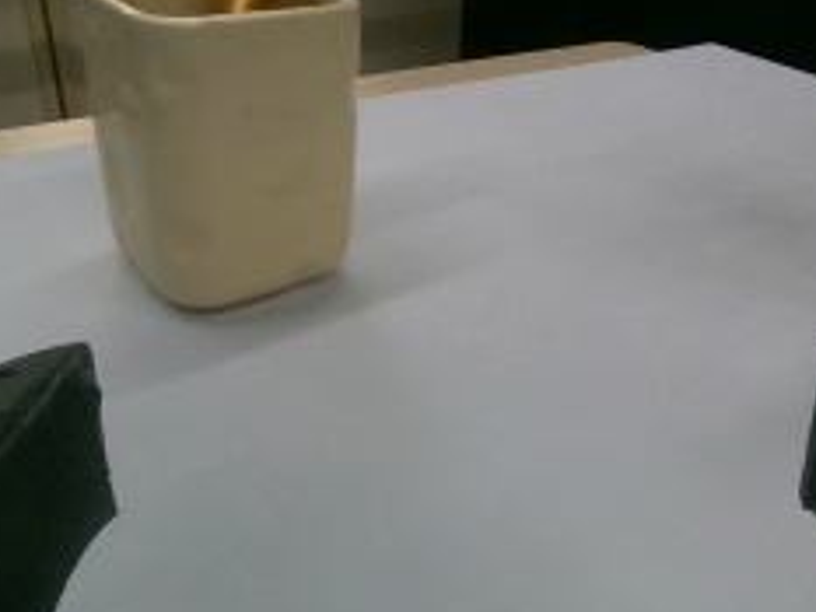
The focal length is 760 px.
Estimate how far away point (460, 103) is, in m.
0.514
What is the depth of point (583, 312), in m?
0.307
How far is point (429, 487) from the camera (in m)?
0.224
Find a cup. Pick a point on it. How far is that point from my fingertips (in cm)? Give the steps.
Where the fingertips would meet: pixel (443, 372), depth: about 11.4 cm
Cup: pixel (222, 89), depth: about 23.9 cm
Ahead = object depth - fingertip depth = 23.9 - 11.4 = 12.5 cm
Right of the fingertips: about -5.9 cm
Down from the fingertips: about -8.1 cm
Distance = sqrt(ahead^2 + right^2 + down^2) = sqrt(12.5^2 + (-5.9)^2 + (-8.1)^2) = 16.0 cm
